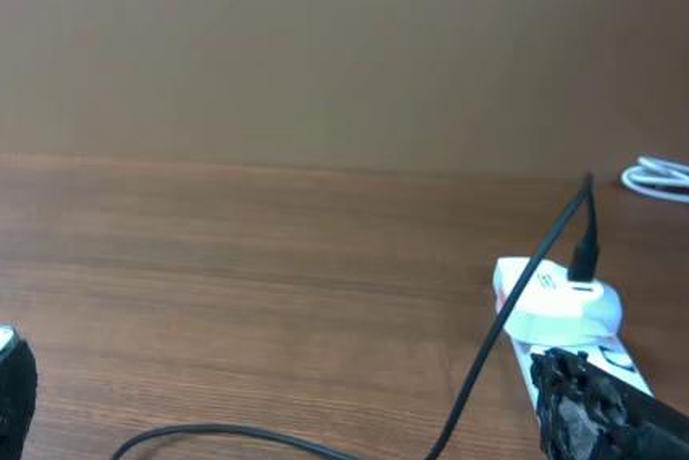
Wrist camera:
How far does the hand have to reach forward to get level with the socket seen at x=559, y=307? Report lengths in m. 0.194 m.
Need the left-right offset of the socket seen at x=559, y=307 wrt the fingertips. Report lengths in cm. 16.8 cm right.
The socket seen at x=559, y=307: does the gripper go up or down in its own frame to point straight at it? Down.
